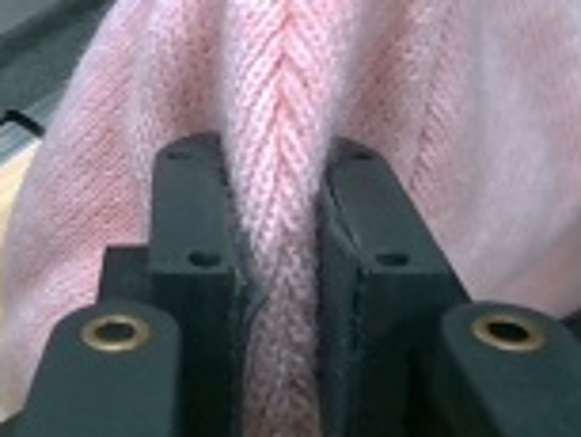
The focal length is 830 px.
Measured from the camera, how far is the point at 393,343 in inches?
3.19

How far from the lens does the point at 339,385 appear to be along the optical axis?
0.278ft

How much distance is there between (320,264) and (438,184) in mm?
37

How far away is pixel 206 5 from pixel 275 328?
1.74 inches

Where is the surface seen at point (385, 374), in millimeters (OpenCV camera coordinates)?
(9, 15, 82)

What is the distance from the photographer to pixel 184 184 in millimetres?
94

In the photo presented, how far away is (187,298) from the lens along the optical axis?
0.255ft

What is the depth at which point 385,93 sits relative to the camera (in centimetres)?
11.4

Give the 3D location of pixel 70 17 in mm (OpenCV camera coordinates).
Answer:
(-421, -384, 1513)

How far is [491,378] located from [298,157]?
0.04 metres

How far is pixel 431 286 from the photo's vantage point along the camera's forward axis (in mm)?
80

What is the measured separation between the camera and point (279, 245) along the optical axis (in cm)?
9.3

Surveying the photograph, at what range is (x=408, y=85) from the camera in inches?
4.48
